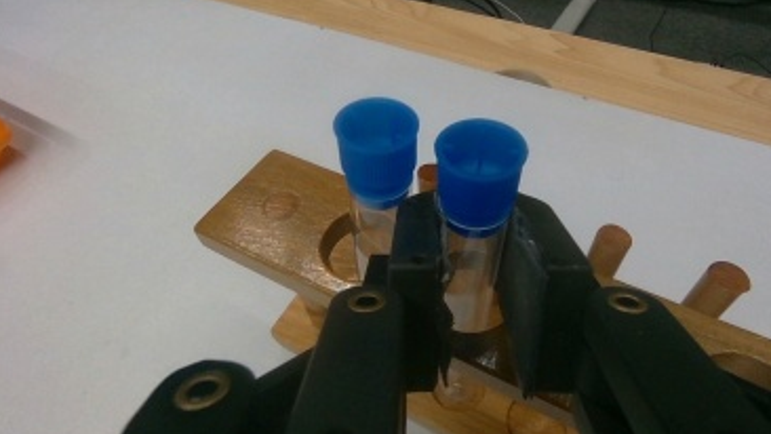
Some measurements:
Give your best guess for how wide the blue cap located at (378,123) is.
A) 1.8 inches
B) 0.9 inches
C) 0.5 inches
C
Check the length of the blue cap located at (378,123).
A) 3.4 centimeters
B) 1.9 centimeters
B
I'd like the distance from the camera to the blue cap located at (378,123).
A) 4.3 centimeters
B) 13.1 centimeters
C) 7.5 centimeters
C
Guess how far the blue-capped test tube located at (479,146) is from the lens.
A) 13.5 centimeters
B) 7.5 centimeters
B
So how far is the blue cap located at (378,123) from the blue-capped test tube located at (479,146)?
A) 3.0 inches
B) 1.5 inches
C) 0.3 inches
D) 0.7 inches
D
